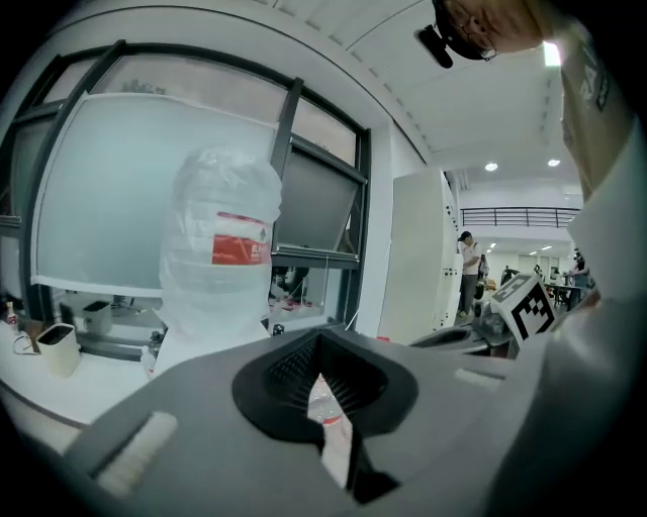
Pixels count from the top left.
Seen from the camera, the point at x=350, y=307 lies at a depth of 144.0 centimetres.
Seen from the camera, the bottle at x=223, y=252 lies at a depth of 25.8 centimetres.
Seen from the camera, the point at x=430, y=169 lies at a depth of 93.9 centimetres.
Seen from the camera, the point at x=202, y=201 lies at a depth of 22.9 centimetres.
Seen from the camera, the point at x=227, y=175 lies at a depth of 24.5 centimetres.
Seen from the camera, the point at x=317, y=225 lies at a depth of 118.3 centimetres.
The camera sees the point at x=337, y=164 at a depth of 113.7 centimetres.
